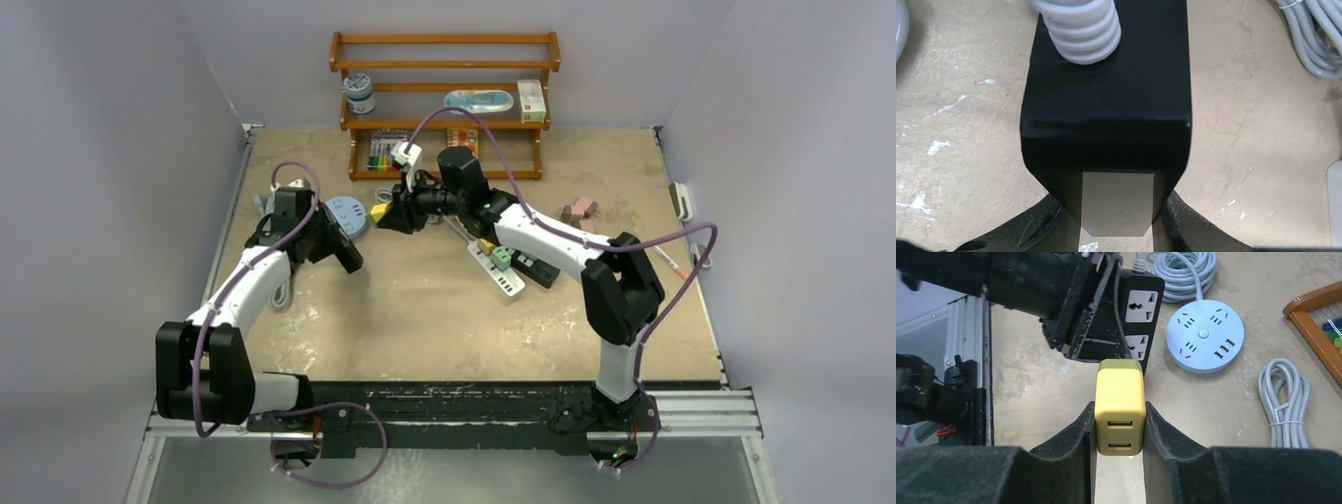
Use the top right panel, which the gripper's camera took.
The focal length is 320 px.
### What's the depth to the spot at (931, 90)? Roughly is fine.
Looks like 8 in.

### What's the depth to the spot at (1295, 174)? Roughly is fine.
Looks like 12 in.

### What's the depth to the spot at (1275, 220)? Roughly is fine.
Looks like 13 in.

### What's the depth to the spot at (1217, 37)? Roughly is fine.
Looks like 10 in.

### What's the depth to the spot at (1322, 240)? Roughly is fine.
Looks like 14 in.

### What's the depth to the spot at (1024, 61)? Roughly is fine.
Looks like 8 in.

